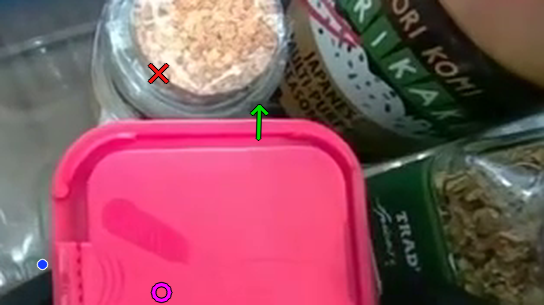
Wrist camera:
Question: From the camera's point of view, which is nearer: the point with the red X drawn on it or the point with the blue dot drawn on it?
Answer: The point with the red X drawn on it.

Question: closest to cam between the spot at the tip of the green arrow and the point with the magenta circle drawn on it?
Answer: The point with the magenta circle drawn on it.

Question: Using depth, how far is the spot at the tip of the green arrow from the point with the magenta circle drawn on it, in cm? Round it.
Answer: 5 centimetres.

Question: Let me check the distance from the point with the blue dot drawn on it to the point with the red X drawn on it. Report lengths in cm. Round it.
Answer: 7 centimetres.

